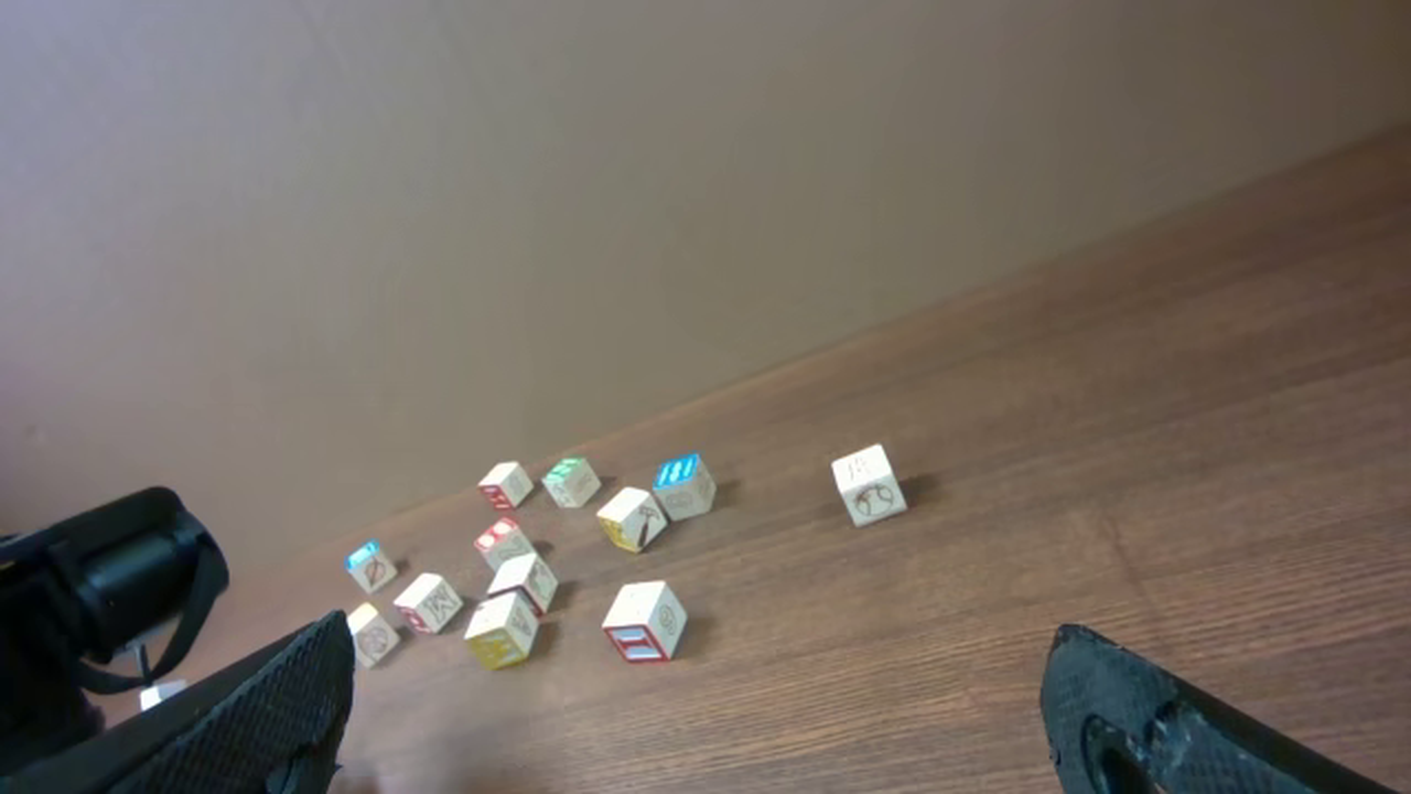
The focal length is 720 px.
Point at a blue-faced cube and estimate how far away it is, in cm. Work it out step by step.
Position in the image: (684, 486)
Edge pixels: (671, 462), (698, 515)
Size in pixels = √((698 - 671)² + (515 - 462)²) = 59 px
Real size ≈ 4.0 cm
Depth = focal length × real size / size in pixels = 720 × 4.0 / 59 = 48.8 cm
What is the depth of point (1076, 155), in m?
0.538
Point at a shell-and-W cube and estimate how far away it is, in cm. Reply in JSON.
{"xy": [569, 481], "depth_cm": 56.9}
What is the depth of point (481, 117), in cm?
57.0
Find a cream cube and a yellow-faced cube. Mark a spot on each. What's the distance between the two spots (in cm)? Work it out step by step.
Cream cube: pixel (644, 625), depth ≈ 36.5 cm
Yellow-faced cube: pixel (501, 629), depth ≈ 42.3 cm
Offset in the image plane ≈ 9.2 cm
Depth offset = 42.3 - 36.5 = 5.8 cm
Straight-line distance = √(offset in the image plane² + depth offset²) = √(9.2² + 5.8²) = 10.9 cm
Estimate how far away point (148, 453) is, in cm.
75.9
